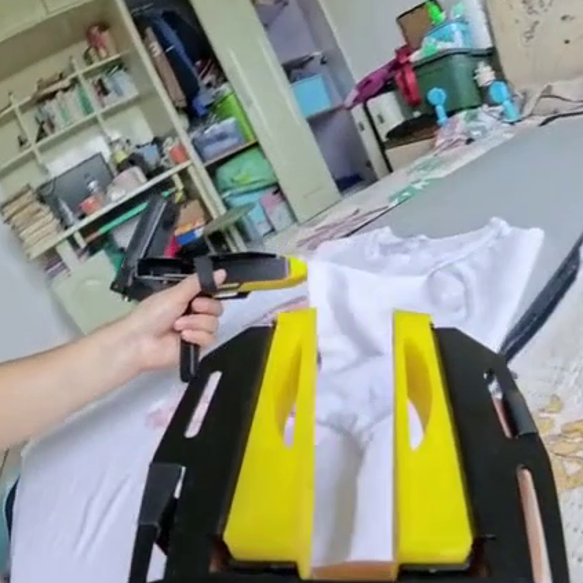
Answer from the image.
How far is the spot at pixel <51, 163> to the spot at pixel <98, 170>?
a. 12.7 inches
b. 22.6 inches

b

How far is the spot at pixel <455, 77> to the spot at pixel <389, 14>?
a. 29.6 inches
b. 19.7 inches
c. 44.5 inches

c

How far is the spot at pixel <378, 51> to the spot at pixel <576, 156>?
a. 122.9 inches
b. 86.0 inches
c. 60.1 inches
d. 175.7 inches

a

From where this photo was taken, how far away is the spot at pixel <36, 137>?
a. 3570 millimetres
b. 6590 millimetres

a

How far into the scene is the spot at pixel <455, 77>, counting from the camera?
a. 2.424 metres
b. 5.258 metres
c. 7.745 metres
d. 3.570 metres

a

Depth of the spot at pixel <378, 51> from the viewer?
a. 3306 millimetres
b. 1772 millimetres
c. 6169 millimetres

a

